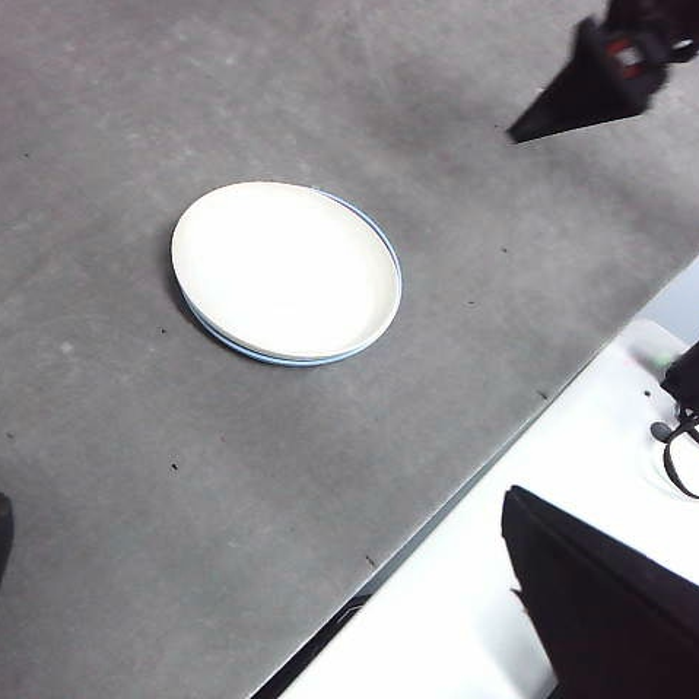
Width-wise, the white plate comes in at 20.2 centimetres.
Measured from the camera, the white plate is 59.3 centimetres away.
